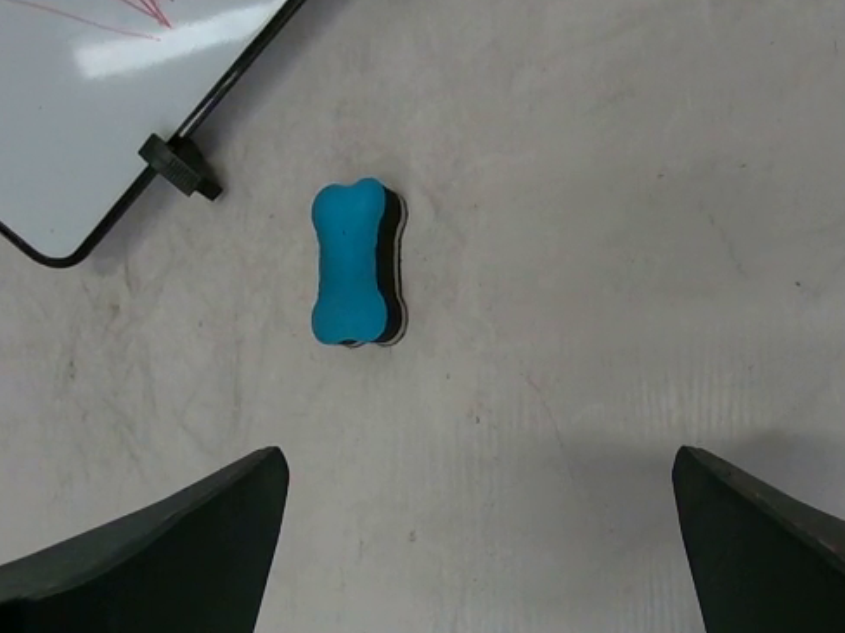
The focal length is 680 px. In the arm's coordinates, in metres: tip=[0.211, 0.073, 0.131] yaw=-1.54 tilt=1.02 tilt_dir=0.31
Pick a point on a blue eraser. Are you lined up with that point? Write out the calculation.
Blue eraser: pixel (361, 218)
Going straight down, the gripper lands at: (611, 453)
Gap right in the picture ~ -0.104 m
Gap up in the picture ~ 0.101 m
Picture right, in the arm's axes = (cos(yaw), sin(yaw)) = (cos(-1.54), sin(-1.54)) = (0.031, -1.000)
Picture up, in the arm's axes = (-sin(yaw), cos(yaw)) = (1.000, 0.031)
Move = gap right * picture right + gap up * picture up = -0.104 * (0.031, -1.000) + 0.101 * (1.000, 0.031) = (0.098, 0.107) m
Goal = tip + move = (0.211, 0.073) + (0.098, 0.107) = (0.309, 0.180) m
Distance to move = sqrt(0.098**2 + 0.107**2) = 0.145 m
Lined up (within 0.02 m)? 0.145 >= 0.02, so no
